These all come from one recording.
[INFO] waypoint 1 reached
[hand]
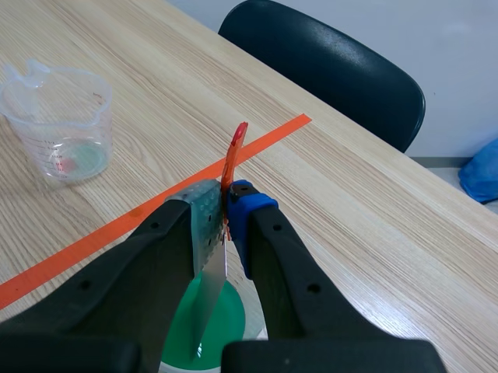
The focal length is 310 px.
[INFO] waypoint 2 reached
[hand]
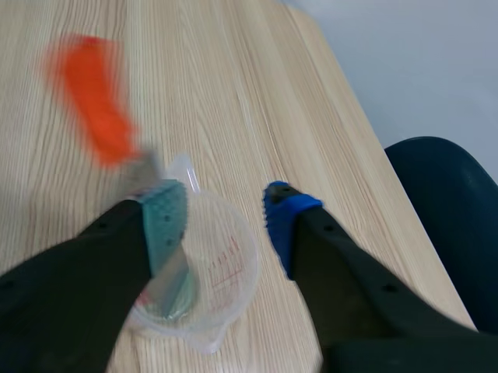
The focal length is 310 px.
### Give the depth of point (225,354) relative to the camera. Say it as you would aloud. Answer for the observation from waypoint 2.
Twenty-four centimetres

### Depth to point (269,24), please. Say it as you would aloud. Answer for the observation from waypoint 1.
Fifty-nine centimetres

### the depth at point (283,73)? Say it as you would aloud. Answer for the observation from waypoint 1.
Fifty-nine centimetres

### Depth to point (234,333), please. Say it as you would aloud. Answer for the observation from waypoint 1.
Twenty-four centimetres

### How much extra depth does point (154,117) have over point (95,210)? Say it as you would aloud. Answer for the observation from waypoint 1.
Eleven centimetres

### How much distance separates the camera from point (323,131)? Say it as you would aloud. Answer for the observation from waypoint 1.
Forty-seven centimetres

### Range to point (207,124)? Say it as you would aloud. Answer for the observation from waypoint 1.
Forty-three centimetres

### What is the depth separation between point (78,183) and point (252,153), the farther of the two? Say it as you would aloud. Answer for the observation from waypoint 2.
Eleven centimetres

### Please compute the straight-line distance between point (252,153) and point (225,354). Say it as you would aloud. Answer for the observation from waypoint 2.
Twenty-two centimetres

